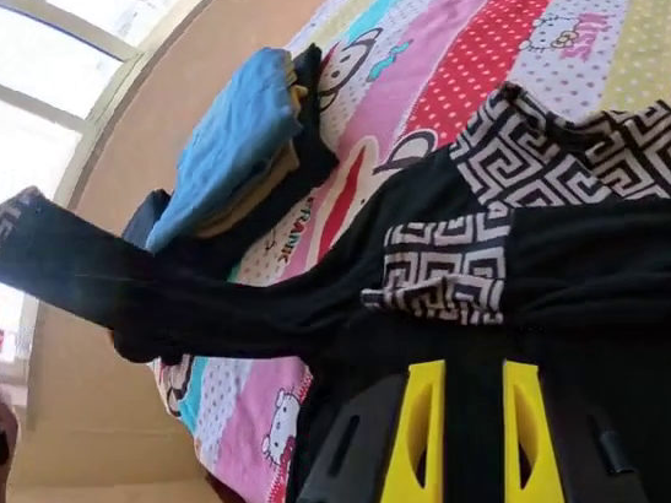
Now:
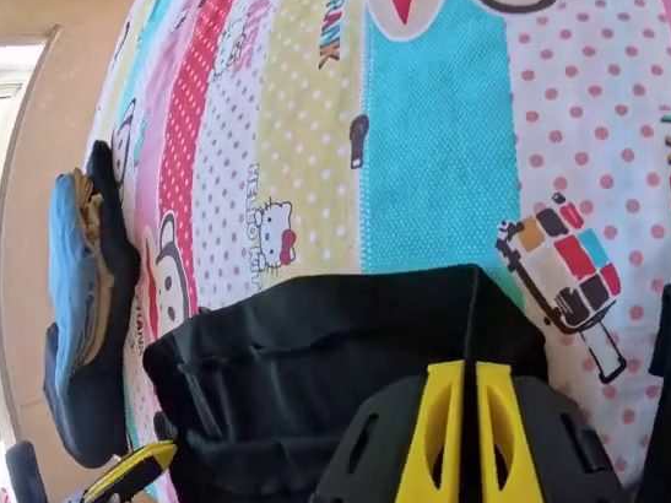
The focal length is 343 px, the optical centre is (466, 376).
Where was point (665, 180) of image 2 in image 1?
out of view
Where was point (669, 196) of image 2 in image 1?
out of view
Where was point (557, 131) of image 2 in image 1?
out of view
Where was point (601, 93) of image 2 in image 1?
out of view
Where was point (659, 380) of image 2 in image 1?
out of view
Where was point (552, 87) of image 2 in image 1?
out of view
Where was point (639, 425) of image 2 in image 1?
out of view
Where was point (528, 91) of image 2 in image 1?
out of view
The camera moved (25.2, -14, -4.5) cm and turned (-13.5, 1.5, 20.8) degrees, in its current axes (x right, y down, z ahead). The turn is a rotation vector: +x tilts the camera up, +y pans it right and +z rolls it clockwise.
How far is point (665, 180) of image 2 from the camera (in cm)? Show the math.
Same point in image 1: out of view, so can't triangulate
Depth ≈ 19.8 cm
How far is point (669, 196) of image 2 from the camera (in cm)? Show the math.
Same point in image 1: out of view, so can't triangulate
Depth ≈ 20.0 cm
